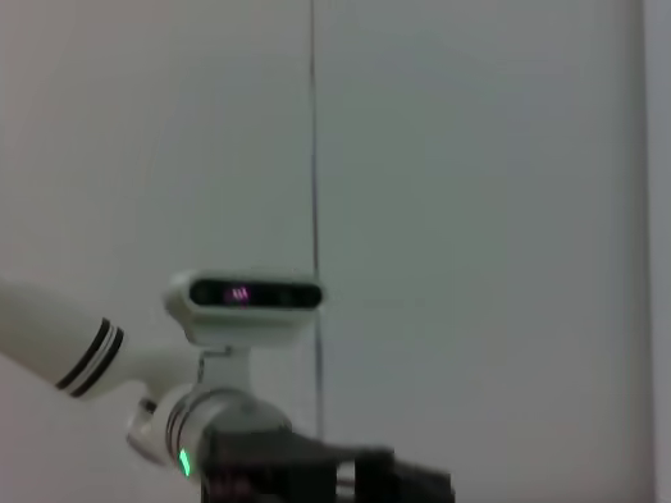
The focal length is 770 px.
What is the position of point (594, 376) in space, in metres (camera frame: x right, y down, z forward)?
(0.287, 0.139, 0.860)

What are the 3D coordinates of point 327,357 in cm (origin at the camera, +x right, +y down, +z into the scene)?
(-0.9, 11.4, 83.1)

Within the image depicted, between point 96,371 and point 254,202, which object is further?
point 254,202

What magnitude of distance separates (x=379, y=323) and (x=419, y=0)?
345 millimetres

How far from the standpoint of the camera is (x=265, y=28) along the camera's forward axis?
80.3 cm

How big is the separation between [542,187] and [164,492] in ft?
1.702

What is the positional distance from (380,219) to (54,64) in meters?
0.366

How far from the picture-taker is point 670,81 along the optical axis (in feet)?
2.649

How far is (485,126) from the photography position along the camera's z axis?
0.834 metres

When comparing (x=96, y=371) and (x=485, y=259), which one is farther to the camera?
(x=485, y=259)

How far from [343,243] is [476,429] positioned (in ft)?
0.828

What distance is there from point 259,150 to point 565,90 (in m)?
0.337

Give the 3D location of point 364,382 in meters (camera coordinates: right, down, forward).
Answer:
(0.031, 0.141, 0.837)

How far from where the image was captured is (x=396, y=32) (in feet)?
2.685

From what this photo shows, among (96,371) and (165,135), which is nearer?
(96,371)

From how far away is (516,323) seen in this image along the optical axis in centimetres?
84.9

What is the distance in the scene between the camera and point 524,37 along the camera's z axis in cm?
83.5

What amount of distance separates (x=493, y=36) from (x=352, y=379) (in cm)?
39.8

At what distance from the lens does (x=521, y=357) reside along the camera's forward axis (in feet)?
2.796

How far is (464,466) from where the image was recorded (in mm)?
854

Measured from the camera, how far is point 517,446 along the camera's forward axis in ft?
2.815
